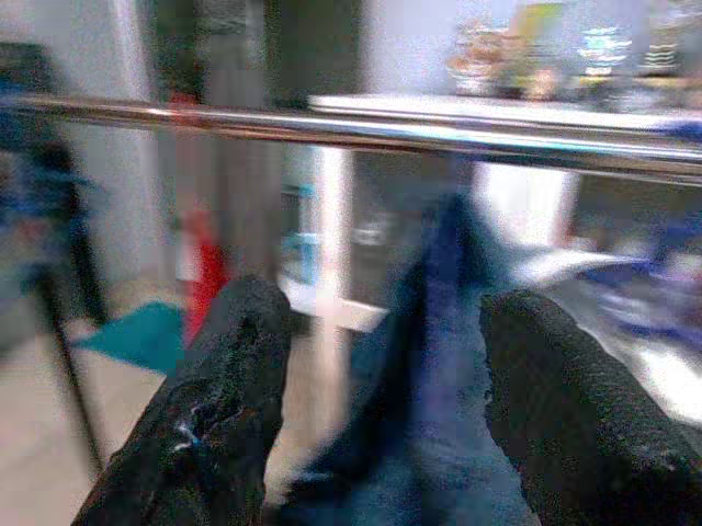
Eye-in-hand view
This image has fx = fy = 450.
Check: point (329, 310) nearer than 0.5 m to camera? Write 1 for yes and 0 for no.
0
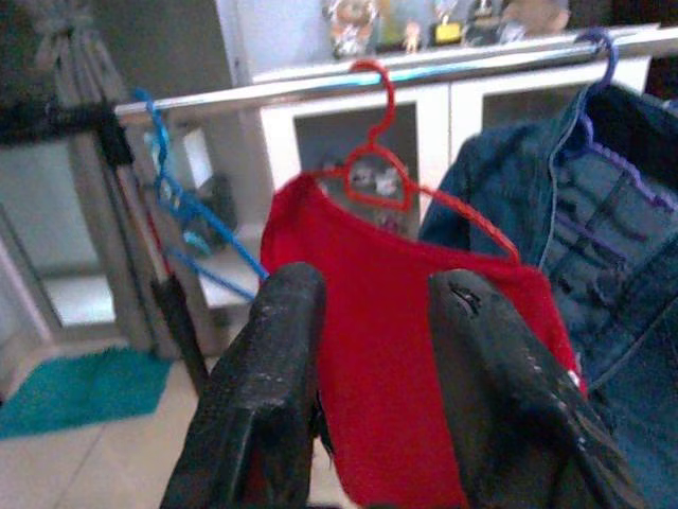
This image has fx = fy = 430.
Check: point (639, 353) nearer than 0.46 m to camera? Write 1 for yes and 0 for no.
1
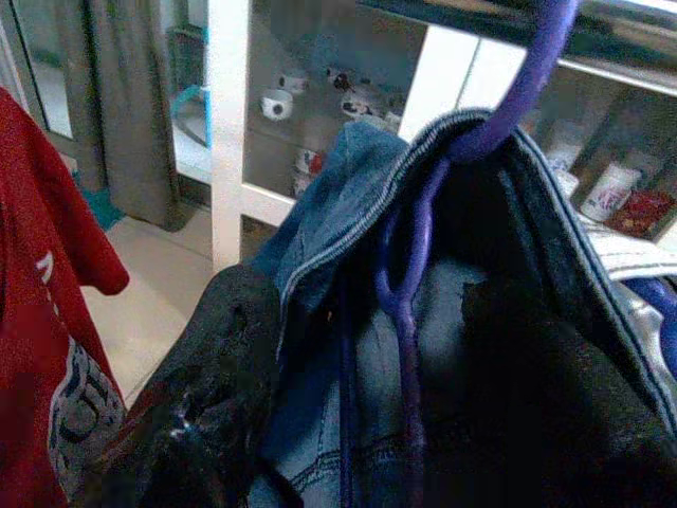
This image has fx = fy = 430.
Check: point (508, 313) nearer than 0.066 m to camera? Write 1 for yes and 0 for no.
0
